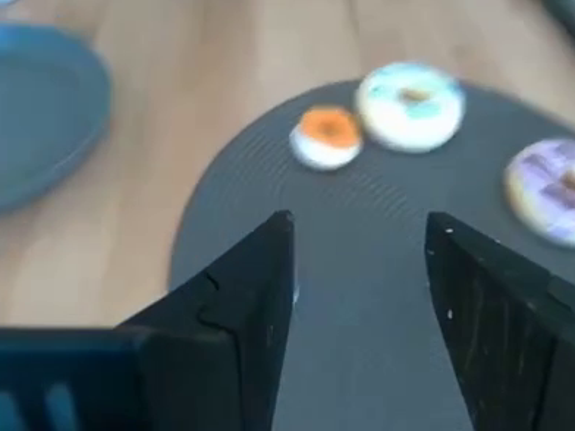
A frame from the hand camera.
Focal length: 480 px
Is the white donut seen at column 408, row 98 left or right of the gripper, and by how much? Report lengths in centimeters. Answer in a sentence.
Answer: For the fingers to line up with the white donut seen at column 408, row 98, the hand should shift 6.1 centimeters to the right.
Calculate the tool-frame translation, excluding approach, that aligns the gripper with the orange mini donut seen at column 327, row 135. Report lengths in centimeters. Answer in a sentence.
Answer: The alignment correction needed for the orange mini donut seen at column 327, row 135 in gripper coordinates is 0.2 centimeters to the left and 4.1 centimeters down.
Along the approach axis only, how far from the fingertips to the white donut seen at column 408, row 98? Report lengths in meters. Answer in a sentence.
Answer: The gripper's remaining advance to be level with the white donut seen at column 408, row 98 is 0.263 meters.
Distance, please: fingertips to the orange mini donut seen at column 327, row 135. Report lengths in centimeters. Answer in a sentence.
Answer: The gap between the jaw tips and the orange mini donut seen at column 327, row 135 is about 23.3 centimeters.
